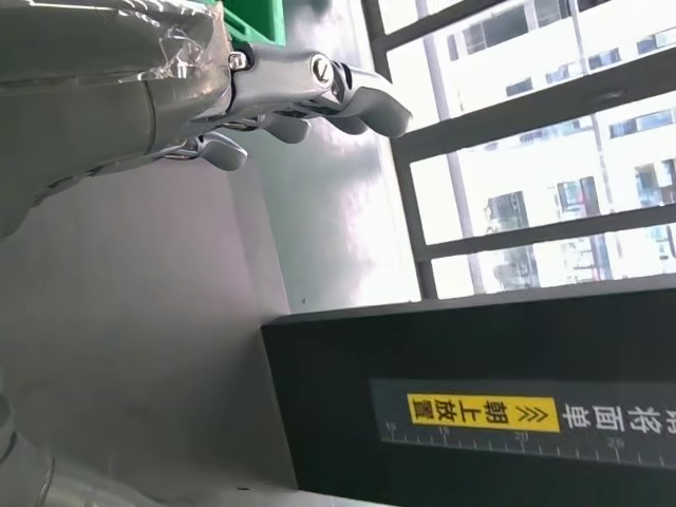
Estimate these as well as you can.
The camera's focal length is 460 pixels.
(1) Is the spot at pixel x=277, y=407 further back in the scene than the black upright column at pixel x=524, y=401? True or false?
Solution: true
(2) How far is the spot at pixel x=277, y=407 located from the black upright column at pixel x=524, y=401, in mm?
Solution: Close to 203 millimeters.
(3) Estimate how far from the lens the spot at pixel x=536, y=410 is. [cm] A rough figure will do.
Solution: Somewhere near 28 centimeters.
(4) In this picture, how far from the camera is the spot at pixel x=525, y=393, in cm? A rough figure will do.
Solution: Depth: 28 centimeters.
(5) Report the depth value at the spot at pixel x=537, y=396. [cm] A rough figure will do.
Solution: It's roughly 27 centimeters from the lens.
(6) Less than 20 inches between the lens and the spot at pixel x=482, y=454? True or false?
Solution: true
